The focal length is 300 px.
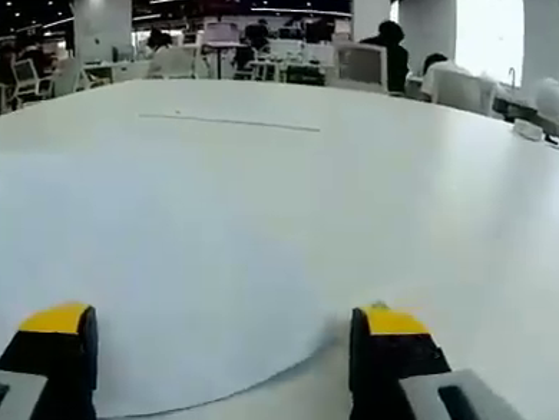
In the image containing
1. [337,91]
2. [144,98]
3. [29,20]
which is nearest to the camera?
[144,98]

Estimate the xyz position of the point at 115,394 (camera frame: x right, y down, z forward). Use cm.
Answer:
(-5.4, 6.9, 8.3)

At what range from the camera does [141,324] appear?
114 millimetres

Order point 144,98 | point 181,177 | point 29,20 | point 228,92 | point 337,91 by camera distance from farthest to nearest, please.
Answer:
point 29,20
point 337,91
point 228,92
point 144,98
point 181,177

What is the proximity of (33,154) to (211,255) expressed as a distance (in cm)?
29.0

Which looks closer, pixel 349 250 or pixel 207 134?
pixel 349 250

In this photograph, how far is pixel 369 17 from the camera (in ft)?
13.046

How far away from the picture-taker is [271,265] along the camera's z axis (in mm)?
161

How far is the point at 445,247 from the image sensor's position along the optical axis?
18.5cm

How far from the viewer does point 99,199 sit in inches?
7.86

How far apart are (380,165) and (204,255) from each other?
0.729ft

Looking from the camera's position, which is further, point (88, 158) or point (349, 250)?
point (88, 158)

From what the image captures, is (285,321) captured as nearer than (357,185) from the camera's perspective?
Yes

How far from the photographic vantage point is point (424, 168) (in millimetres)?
316

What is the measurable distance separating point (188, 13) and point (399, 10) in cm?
389.0

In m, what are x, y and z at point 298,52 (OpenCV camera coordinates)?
(0.255, -1.619, 2.863)

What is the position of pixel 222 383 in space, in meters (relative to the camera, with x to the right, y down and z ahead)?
(-0.018, 0.064, 0.097)

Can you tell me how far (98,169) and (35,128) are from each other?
28.0cm

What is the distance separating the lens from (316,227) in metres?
0.199

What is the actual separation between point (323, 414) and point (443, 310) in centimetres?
8.4

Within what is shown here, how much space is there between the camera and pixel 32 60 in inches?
97.55

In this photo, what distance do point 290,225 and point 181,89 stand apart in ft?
2.167

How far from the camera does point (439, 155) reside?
1.206ft
